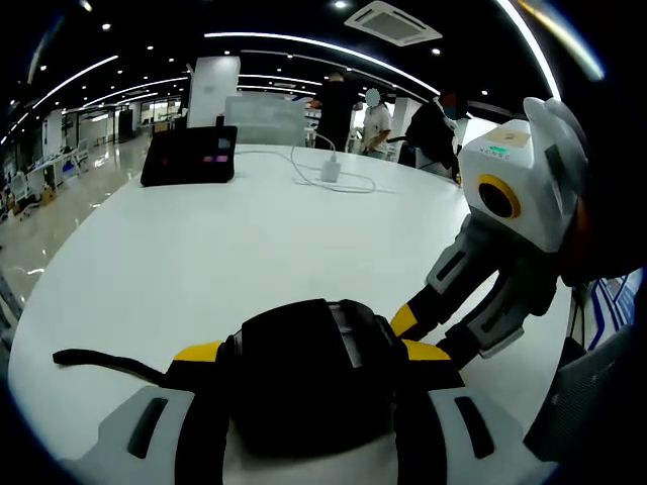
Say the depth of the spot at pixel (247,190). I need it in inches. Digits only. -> 16.0
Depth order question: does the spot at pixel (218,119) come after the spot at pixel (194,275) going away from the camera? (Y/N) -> Y
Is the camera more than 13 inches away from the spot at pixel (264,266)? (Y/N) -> N
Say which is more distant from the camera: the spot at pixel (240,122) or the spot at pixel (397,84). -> spot at pixel (397,84)
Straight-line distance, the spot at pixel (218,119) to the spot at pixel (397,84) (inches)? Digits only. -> 166.5
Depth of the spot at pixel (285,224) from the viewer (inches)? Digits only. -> 12.3
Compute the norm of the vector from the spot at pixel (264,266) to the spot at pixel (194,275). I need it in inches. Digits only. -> 3.0
